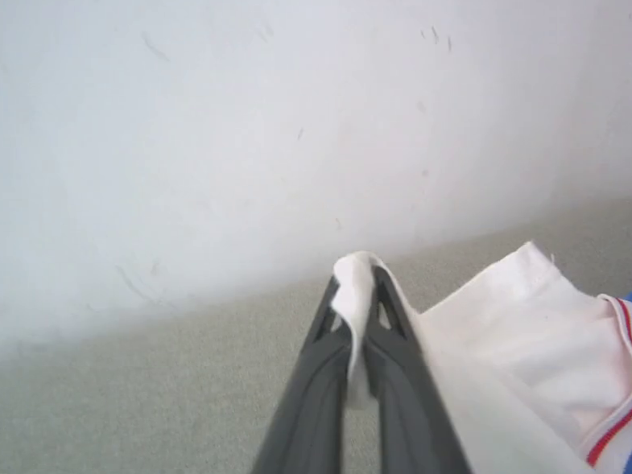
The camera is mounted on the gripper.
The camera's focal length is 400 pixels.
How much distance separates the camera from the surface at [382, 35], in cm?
approximately 38.5 cm

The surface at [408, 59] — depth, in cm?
approximately 40.3 cm

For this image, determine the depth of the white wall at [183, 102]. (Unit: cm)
approximately 40.0 cm

